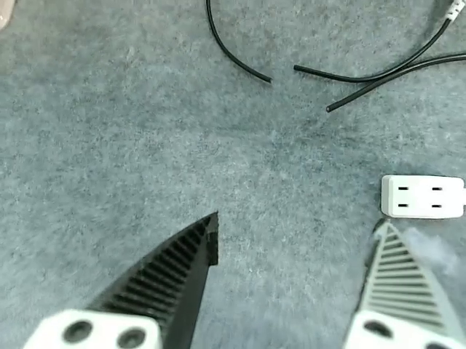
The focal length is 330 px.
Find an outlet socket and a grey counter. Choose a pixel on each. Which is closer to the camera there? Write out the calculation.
Outlet socket: pixel (421, 196), depth ≈ 22.6 cm
Grey counter: pixel (110, 145), depth ≈ 30.0 cm
Depths: 22.6 < 30.0
Closer: outlet socket
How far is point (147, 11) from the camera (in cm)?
30.1
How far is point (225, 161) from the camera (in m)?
0.277
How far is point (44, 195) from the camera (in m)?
0.311
